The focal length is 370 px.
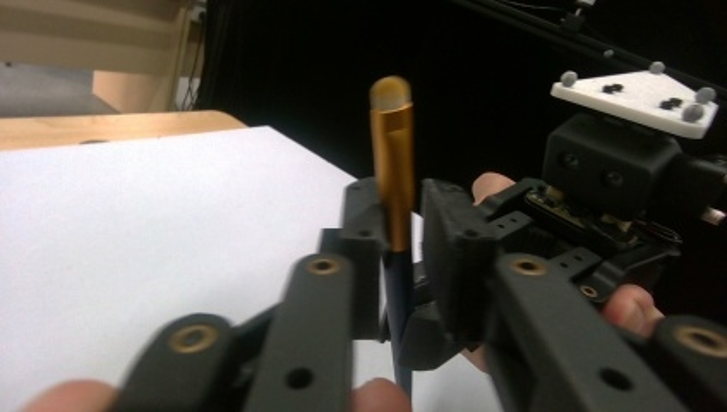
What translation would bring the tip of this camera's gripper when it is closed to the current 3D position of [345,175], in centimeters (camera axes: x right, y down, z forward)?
(-3.6, -4.6, 43.0)

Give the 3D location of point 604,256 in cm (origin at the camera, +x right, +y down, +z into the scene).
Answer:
(9.8, 2.0, 15.0)

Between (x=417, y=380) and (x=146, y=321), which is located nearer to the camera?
(x=146, y=321)

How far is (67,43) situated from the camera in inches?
52.08

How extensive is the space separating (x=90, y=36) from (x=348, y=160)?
107.3cm

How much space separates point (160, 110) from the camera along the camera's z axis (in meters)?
1.736

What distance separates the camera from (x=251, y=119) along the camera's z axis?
4.738 ft

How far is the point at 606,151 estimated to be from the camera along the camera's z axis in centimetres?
14.1

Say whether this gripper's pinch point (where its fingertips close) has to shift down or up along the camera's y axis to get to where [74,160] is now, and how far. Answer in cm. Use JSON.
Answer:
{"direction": "up", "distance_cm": 4.4}

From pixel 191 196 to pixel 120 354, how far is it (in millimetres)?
182

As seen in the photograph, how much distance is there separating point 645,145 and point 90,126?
0.527m

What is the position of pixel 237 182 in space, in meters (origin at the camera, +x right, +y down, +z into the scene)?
(-0.141, -0.026, 0.416)

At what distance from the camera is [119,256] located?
269 mm

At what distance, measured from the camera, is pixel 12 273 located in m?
0.227

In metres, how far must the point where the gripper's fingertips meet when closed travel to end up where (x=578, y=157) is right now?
0.088

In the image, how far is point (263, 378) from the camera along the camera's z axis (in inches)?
1.97

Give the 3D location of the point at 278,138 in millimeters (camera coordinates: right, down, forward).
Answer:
(-130, -104, 568)

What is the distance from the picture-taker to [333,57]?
1226mm

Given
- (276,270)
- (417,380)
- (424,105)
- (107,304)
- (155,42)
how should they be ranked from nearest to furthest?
1. (107,304)
2. (417,380)
3. (276,270)
4. (424,105)
5. (155,42)

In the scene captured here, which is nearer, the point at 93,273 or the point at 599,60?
the point at 93,273

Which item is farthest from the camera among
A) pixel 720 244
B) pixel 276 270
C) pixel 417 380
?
pixel 720 244

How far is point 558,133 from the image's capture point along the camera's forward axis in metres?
0.152

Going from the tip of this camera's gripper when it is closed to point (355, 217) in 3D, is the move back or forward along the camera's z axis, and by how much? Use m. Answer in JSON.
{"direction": "back", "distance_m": 0.022}

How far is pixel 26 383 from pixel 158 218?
0.157 meters

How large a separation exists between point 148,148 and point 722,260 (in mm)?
1031

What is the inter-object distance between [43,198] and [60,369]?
6.37 inches

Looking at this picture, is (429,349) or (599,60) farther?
(599,60)
